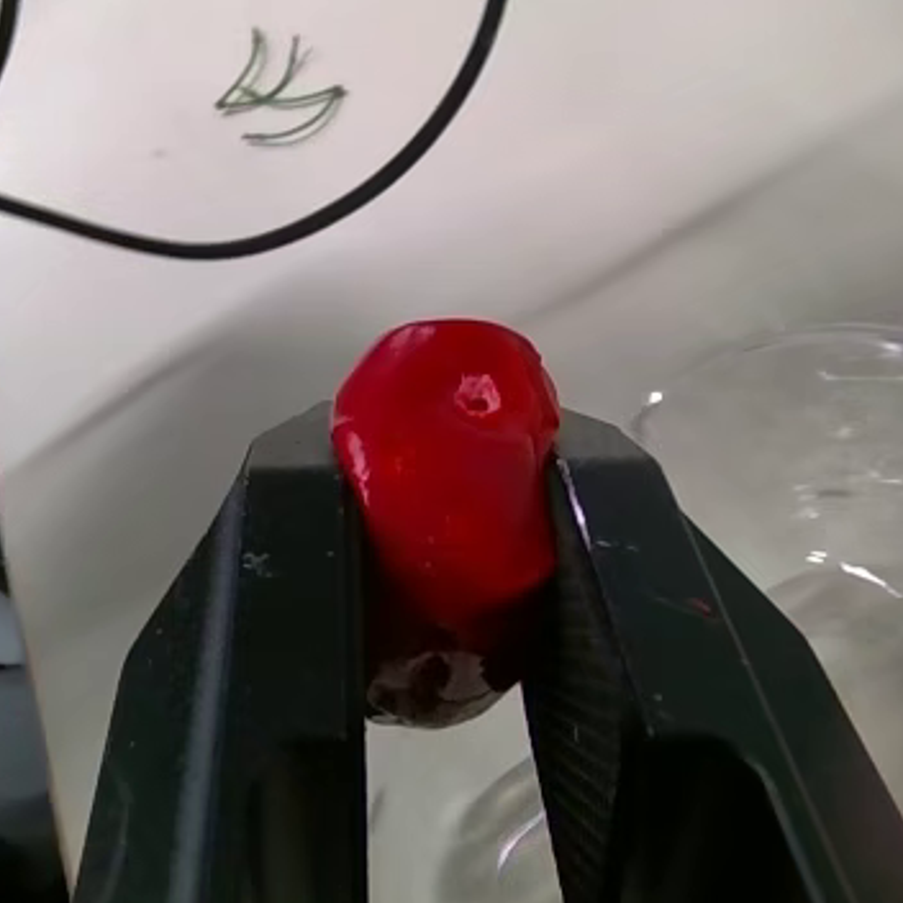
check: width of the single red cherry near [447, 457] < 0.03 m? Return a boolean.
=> true
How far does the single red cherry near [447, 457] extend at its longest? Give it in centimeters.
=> 3.2
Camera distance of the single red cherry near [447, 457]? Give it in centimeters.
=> 7.4
